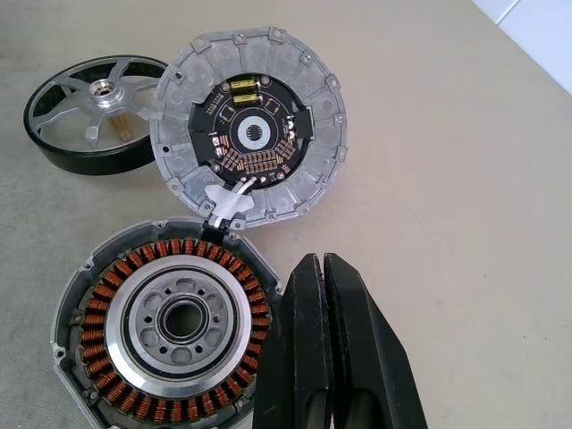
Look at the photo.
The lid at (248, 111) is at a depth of 16.7 centimeters.
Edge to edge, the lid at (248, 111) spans 9.2 centimeters.
